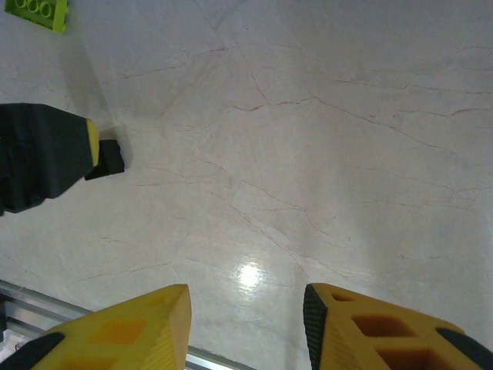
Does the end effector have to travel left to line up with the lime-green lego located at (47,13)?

Yes.

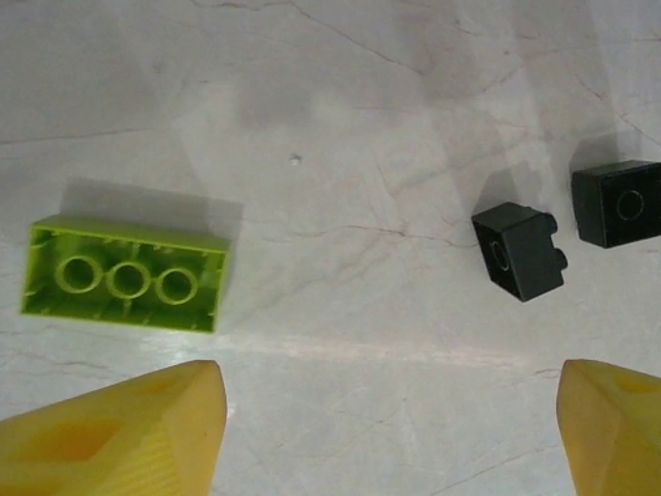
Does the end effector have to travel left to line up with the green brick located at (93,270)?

Yes.

